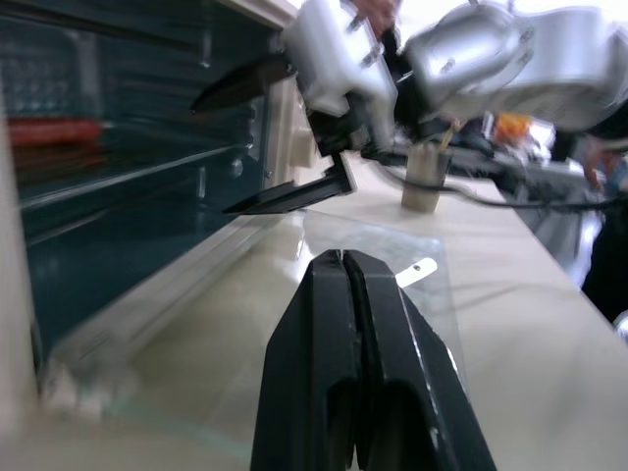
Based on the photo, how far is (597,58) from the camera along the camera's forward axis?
21.9 cm

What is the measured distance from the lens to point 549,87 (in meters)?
0.228

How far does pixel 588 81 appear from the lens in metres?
0.222

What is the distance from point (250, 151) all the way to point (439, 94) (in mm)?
194

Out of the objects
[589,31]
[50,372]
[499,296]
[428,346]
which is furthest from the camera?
[499,296]

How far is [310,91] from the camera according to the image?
0.658 feet

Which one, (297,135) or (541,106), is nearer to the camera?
(541,106)

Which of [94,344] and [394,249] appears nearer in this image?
[94,344]

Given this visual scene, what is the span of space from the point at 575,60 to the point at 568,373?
19.7 centimetres

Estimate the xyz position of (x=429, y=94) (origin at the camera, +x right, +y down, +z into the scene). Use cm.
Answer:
(6.7, -8.3, 22.4)

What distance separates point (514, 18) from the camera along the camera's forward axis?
0.220 metres

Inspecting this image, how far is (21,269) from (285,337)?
4.19 inches

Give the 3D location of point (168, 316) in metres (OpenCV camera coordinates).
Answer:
(-0.079, 0.044, 0.212)

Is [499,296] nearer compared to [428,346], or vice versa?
[428,346]

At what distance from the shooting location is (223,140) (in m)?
0.368

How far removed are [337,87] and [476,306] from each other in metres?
0.214

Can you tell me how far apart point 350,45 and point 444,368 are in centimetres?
17.4

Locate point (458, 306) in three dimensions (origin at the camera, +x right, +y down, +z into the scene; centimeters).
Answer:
(11.6, 5.6, 30.8)

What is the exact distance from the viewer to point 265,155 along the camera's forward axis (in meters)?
0.368

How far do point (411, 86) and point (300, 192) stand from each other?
100 millimetres

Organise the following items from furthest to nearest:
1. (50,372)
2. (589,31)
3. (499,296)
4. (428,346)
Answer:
(499,296) > (589,31) > (50,372) > (428,346)

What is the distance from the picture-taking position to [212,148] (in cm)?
37.2

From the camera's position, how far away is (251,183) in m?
0.378
